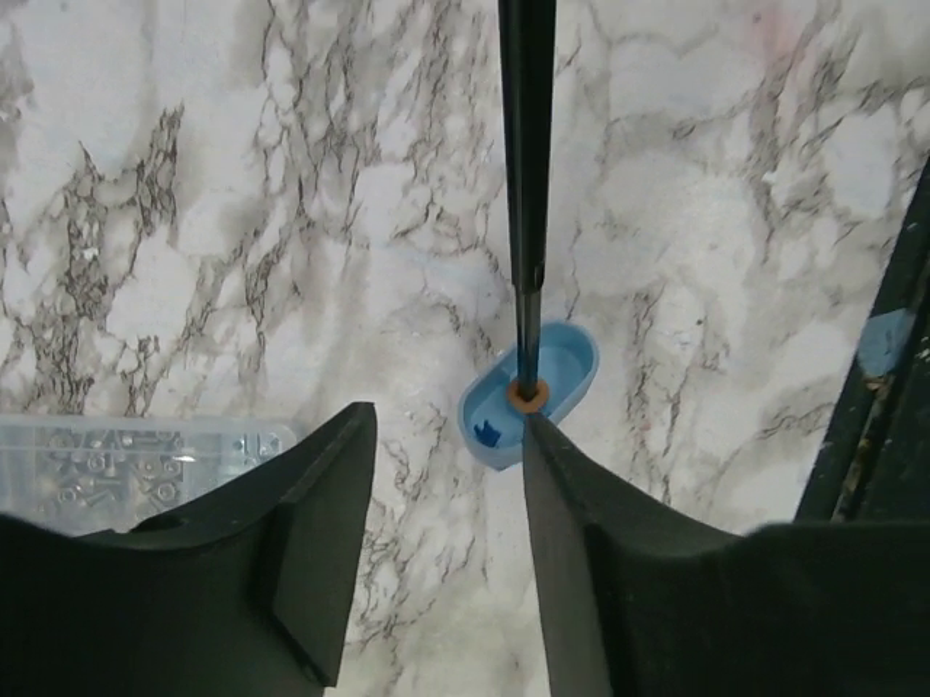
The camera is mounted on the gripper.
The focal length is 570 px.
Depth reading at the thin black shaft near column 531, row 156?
9.4 centimetres

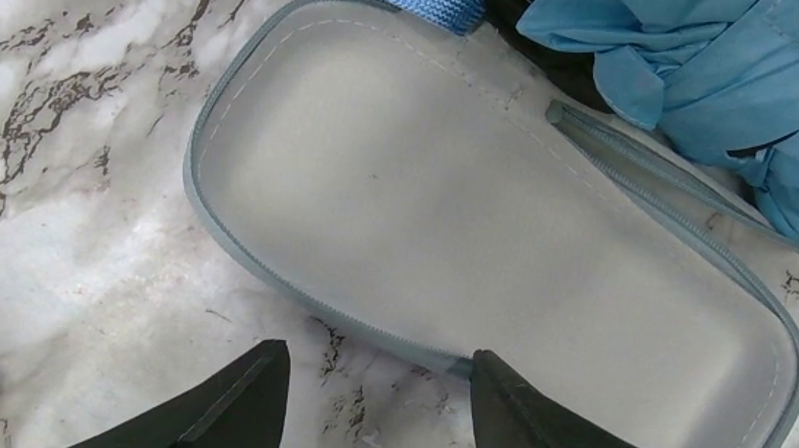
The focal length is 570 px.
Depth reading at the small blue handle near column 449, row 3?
13.2 centimetres

